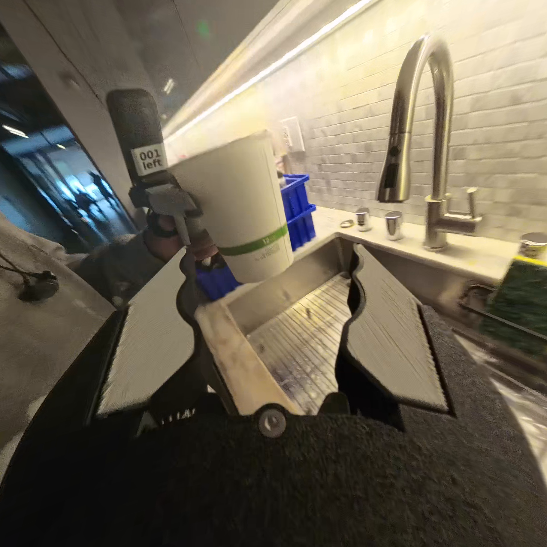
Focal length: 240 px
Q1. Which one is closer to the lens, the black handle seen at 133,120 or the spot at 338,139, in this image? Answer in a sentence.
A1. Looking at the black handle seen at 133,120 and the spot at 338,139, the camera sits closer to the black handle seen at 133,120.

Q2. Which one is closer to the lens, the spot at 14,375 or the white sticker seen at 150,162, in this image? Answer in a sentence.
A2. Looking at the spot at 14,375 and the white sticker seen at 150,162, the camera sits closer to the spot at 14,375.

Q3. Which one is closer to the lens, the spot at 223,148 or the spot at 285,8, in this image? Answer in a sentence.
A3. Looking at the spot at 223,148 and the spot at 285,8, the camera sits closer to the spot at 223,148.

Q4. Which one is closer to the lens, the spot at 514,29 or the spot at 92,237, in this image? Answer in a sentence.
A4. Looking at the spot at 514,29 and the spot at 92,237, the camera sits closer to the spot at 514,29.

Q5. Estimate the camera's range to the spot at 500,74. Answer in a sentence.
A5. The depth of the spot at 500,74 is 380 mm.

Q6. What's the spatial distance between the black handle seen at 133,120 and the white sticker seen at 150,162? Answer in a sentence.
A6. A string stretched from the black handle seen at 133,120 to the white sticker seen at 150,162 would measure 43 mm.

